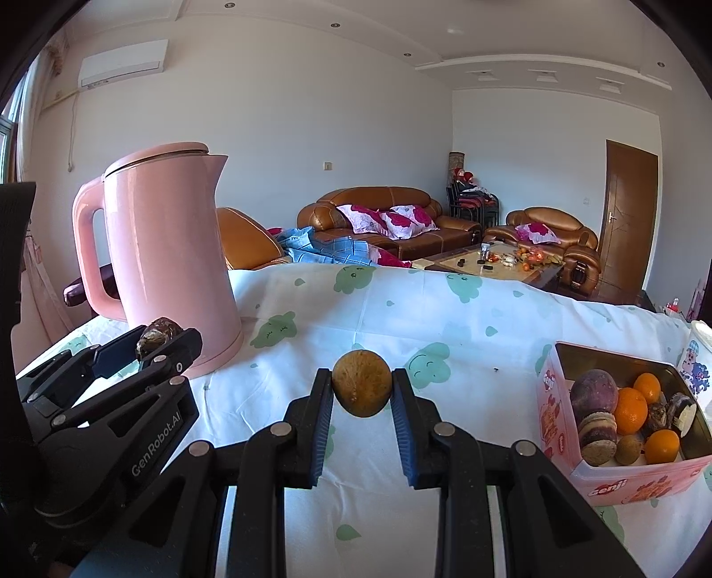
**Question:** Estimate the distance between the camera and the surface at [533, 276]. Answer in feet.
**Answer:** 4.9 feet

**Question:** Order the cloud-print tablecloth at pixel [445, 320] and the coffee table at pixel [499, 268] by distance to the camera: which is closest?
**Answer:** the cloud-print tablecloth

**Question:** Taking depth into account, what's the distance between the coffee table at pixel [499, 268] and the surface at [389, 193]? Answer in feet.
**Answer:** 6.1 feet

